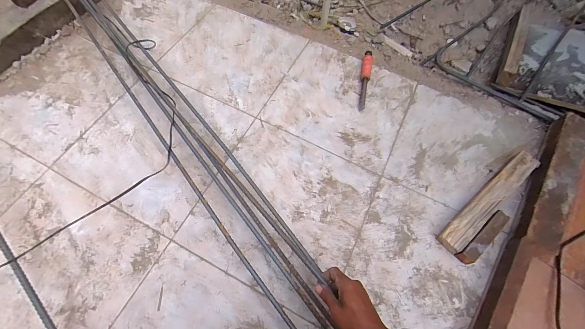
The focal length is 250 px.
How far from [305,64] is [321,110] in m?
0.194

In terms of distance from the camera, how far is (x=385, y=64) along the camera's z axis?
2.944 ft

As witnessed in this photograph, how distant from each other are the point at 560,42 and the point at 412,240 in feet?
3.457

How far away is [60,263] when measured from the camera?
1.897ft

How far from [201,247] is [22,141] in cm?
60.5

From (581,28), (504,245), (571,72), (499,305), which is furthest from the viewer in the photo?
(581,28)

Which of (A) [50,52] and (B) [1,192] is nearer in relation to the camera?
(B) [1,192]

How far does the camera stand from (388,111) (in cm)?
78.6

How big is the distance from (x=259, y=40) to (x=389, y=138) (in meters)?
0.560

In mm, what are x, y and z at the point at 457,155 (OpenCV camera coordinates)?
(486, -26, 736)

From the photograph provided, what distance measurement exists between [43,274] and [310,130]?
2.396 feet

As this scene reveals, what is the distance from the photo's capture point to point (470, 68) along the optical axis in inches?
36.47

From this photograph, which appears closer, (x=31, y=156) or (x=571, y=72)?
(x=31, y=156)

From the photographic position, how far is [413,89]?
0.823 m

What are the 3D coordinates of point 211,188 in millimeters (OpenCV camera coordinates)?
(-211, 64, 656)

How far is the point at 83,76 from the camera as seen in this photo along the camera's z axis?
0.800m

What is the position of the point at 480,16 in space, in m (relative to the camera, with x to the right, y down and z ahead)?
(0.822, -0.646, 1.093)

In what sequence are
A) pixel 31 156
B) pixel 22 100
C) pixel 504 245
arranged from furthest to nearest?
pixel 22 100 → pixel 31 156 → pixel 504 245

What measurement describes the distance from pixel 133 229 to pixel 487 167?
0.961 meters

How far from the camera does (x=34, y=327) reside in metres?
0.528

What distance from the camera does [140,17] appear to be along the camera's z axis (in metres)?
0.922

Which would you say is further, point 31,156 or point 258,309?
point 31,156

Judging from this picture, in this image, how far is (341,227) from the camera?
2.061 feet
